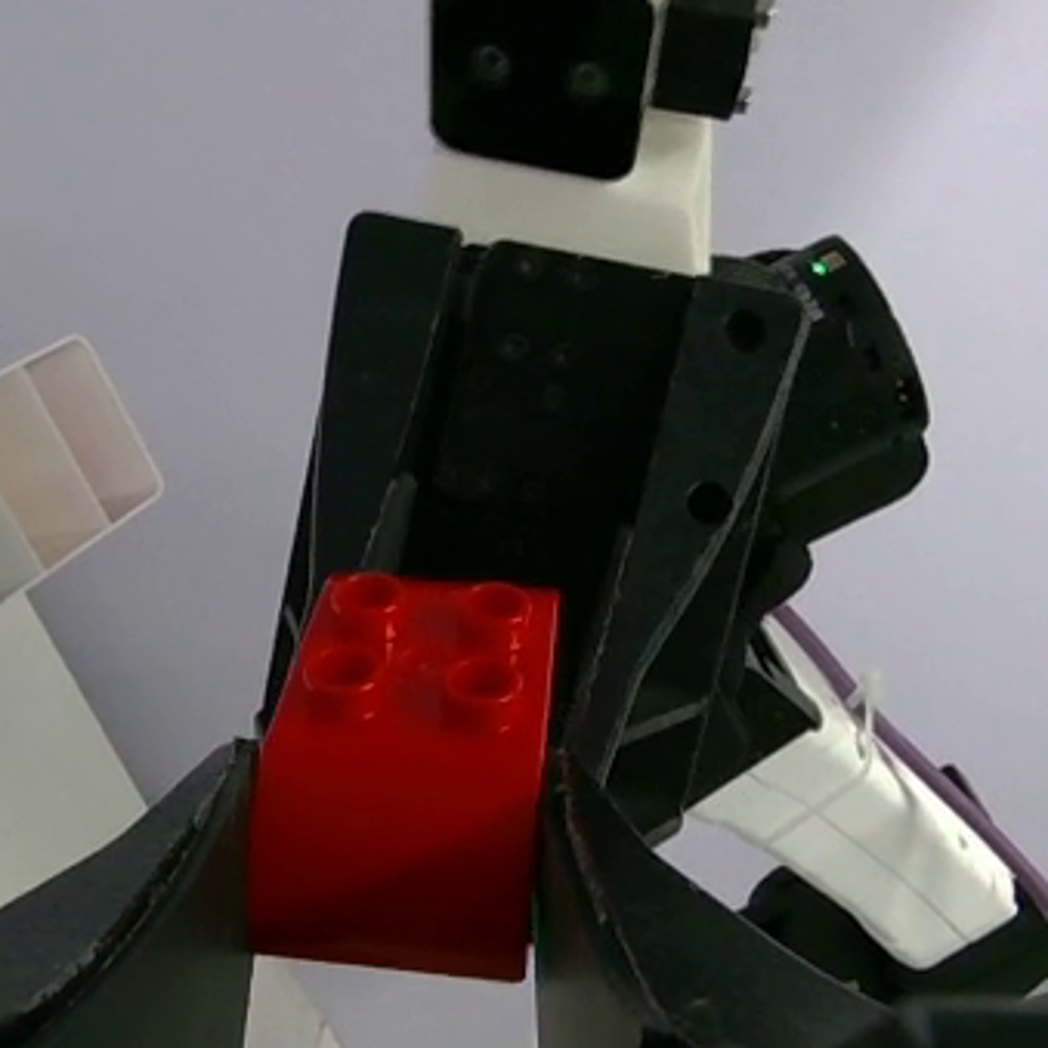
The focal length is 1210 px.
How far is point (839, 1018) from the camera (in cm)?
7.0
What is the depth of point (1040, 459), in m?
0.768
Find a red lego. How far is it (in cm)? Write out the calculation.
Location: (403, 743)
Edge pixels: (260, 759), (537, 785)
Apparent span = √((537 − 260)² + (785 − 759)²) = 278 px
Physical span ≈ 3.0 cm
Depth = focal length × physical span ÷ apparent span = 1210 × 3.0 ÷ 278 = 13.1 cm
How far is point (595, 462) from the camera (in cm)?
22.5
